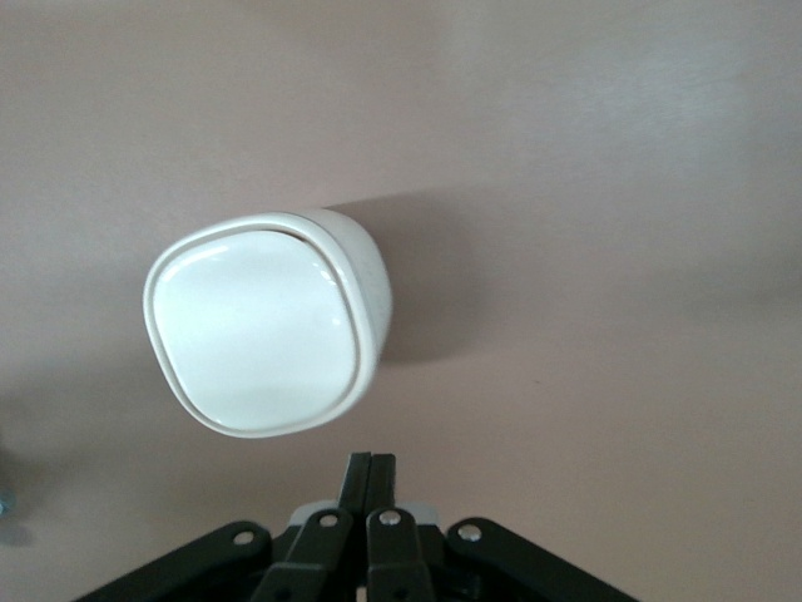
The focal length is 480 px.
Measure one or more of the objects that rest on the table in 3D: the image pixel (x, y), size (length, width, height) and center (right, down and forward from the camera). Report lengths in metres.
1. white plastic container: [268, 324]; [0.127, 0.126, 0.139]; [-0.075, 0.002, 0.343] m

